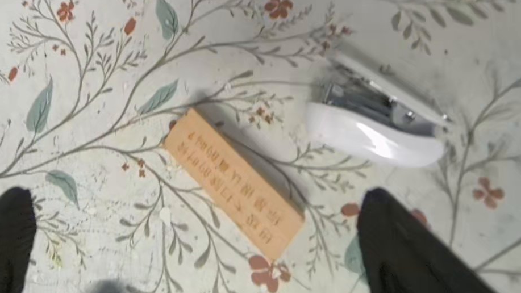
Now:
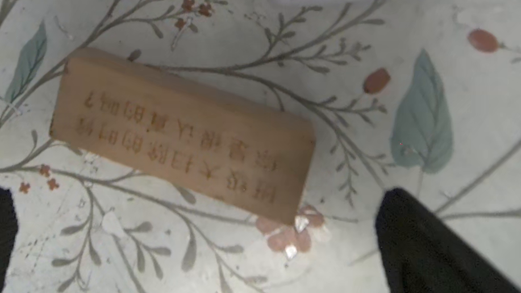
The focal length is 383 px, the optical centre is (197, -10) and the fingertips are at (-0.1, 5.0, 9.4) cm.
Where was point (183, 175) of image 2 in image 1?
[224, 202]
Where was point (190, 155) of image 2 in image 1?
[233, 193]
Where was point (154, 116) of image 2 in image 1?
[222, 162]
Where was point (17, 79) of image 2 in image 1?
[149, 103]
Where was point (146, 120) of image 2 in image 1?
[217, 161]
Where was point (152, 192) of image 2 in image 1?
[197, 208]
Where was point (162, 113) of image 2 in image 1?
[227, 162]
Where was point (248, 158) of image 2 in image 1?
[263, 211]
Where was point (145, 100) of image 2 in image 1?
[220, 150]
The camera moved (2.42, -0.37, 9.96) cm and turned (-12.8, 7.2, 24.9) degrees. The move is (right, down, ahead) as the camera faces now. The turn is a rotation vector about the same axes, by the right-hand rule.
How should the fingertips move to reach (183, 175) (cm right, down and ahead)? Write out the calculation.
Same point in image 1: (224, 202)
Lens distortion: small, but non-square pixels can throw off triangulation
Depth ≈ 10.9 cm
Right of the camera ≈ -0.4 cm
Down from the camera ≈ 4.9 cm
From the fingertips = (right, down, depth) - fingertips = (-0.4, 4.9, 10.9) - (-0.1, 5.0, 9.4) = (-0.3, -0.1, 1.5) cm
Is that point where the fingertips would close? maybe
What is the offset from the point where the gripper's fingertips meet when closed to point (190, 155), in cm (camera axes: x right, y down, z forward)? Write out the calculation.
Same point in image 1: (233, 193)
Lens distortion: small, but non-square pixels can throw off triangulation
Depth ≈ 10.9 cm
Right of the camera ≈ -0.2 cm
Down from the camera ≈ 4.4 cm
From the fingertips = (right, down, depth) - fingertips = (-0.2, 4.4, 10.9) - (-0.1, 5.0, 9.4) = (-0.1, -0.6, 1.5) cm
Is that point where the fingertips would close? no
